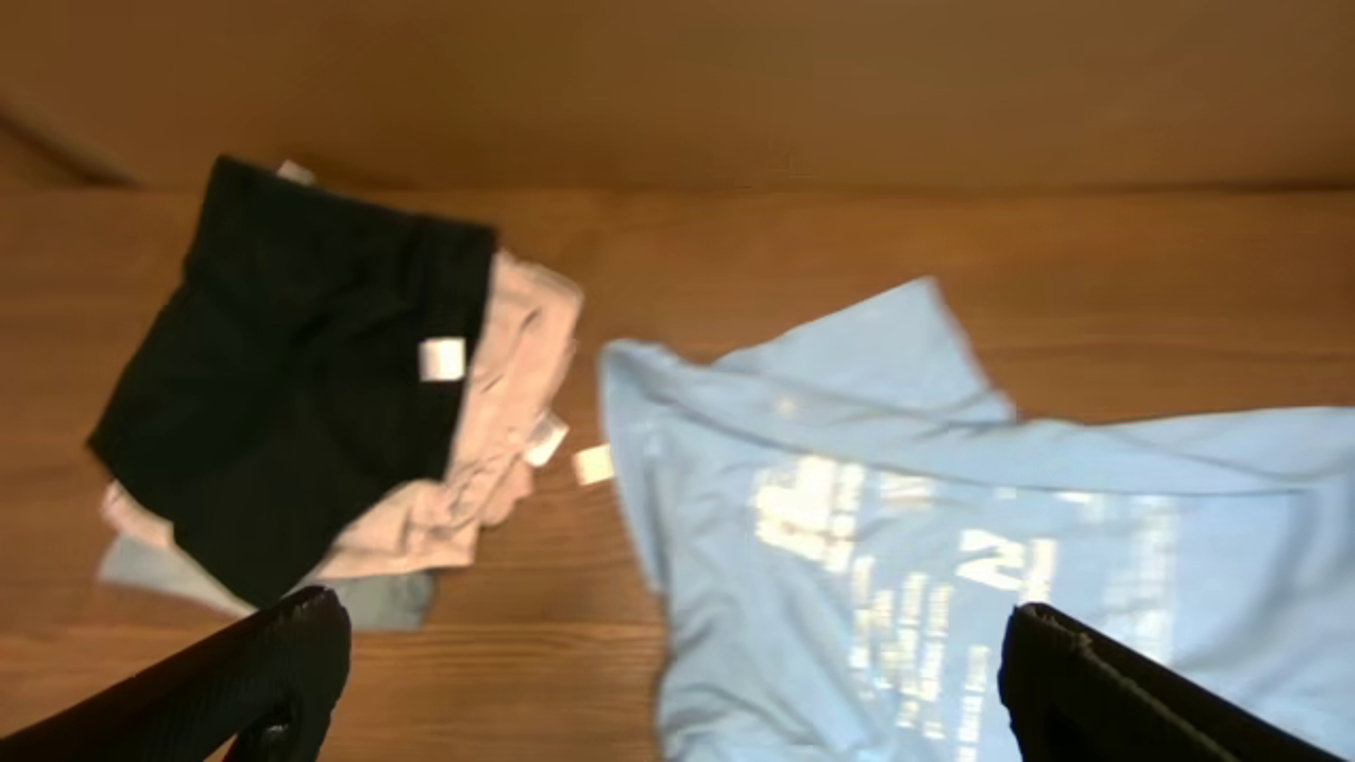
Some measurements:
Q: In the actual world, the beige cloth at (416,532) is how far from the black garment at (276,415)?
A: 11.5 cm
Q: Quick one: is the black garment at (276,415) under 10 cm wide? Return a boolean.
A: False
Q: Estimate the camera's range to the black garment at (276,415).
A: 43.5 cm
